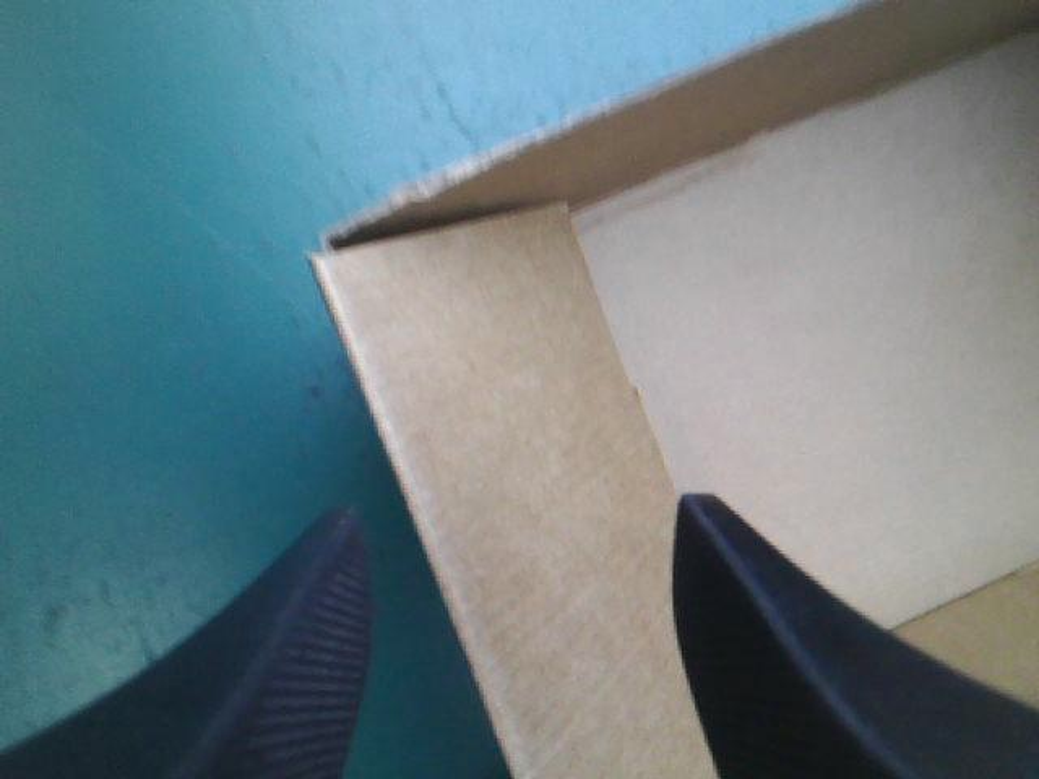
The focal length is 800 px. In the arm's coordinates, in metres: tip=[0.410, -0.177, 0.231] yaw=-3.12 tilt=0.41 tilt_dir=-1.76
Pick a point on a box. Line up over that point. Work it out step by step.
Box: pixel (752, 284)
Spot straight below the gripper: (475, 457)
Gap right in the image ≈ 0.099 m
Gap up in the image ≈ 0.059 m
Image right, in the arm's axes = (cos(yaw), sin(yaw)) = (cos(-3.12), sin(-3.12)) = (-1.000, -0.022)
Image up, in the arm's axes = (-sin(yaw), cos(yaw)) = (0.022, -1.000)
Move = gap right * image right + gap up * image up = 0.099 * (-1.000, -0.022) + 0.059 * (0.022, -1.000) = (-0.098, -0.061) m
New position = tip + move = (0.410, -0.177) + (-0.098, -0.061) = (0.312, -0.238) m
Distance to move = sqrt((-0.098)^2 + (-0.061)^2) = 0.115 m
Already lined up (within 0.02 m)? 0.115 >= 0.02, so no
